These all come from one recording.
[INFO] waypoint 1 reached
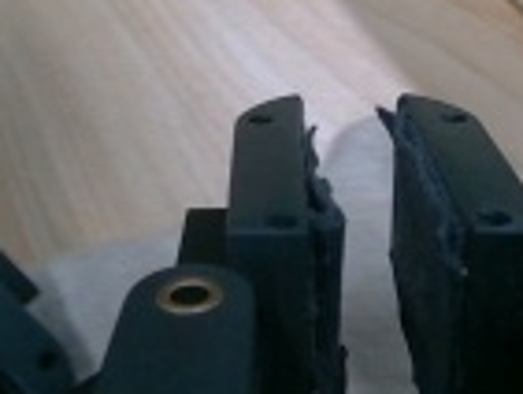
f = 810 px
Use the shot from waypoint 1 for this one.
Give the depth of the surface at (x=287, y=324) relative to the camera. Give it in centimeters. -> ~7.3 centimeters
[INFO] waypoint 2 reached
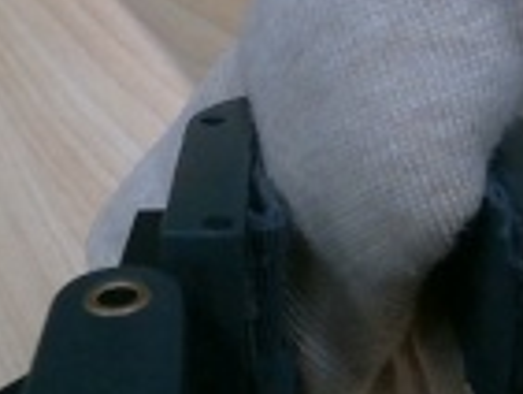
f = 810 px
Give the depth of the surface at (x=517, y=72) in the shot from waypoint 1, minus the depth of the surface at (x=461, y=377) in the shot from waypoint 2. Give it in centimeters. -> 10.7 centimeters
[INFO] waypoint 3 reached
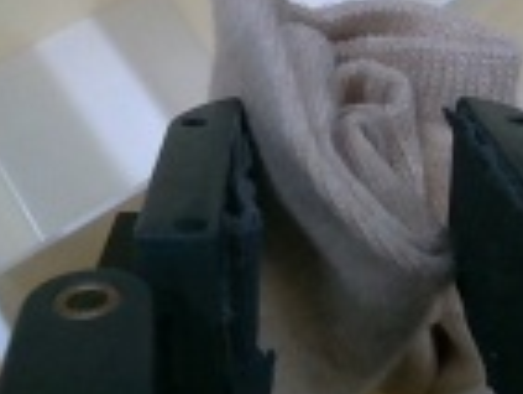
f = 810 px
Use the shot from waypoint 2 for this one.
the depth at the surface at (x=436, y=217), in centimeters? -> ~7.8 centimeters
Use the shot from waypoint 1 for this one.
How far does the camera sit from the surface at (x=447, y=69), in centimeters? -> ~20.0 centimeters
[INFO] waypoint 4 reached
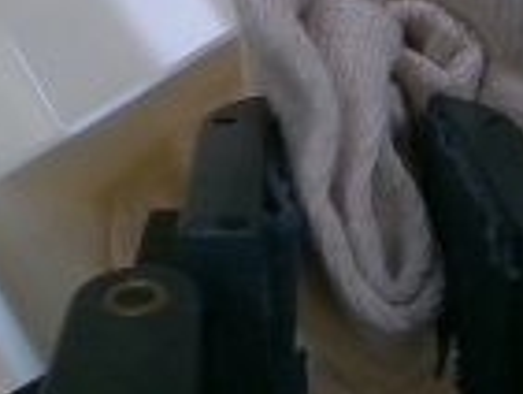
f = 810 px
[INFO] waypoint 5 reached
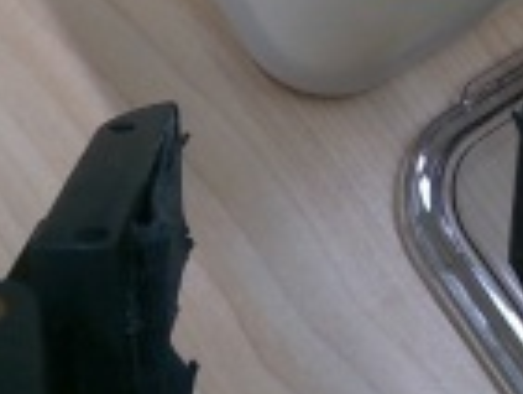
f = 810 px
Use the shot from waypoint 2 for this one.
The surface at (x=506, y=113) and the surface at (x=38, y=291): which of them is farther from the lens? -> the surface at (x=38, y=291)
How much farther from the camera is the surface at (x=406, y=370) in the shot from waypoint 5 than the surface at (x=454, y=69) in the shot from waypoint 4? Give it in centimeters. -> 11.6 centimeters
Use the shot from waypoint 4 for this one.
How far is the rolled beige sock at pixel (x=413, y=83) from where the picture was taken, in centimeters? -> ~8.6 centimeters
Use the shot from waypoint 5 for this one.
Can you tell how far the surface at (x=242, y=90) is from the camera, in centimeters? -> ~21.3 centimeters
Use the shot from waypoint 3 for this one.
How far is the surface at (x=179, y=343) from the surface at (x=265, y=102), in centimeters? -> ~3.7 centimeters
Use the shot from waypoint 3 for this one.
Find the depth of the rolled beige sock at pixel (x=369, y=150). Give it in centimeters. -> ~10.4 centimeters
